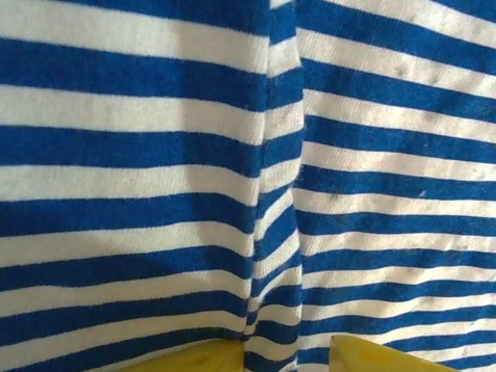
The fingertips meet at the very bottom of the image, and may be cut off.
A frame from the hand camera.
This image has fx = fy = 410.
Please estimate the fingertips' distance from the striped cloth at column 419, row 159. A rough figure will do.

Around 2 in to the striped cloth at column 419, row 159.

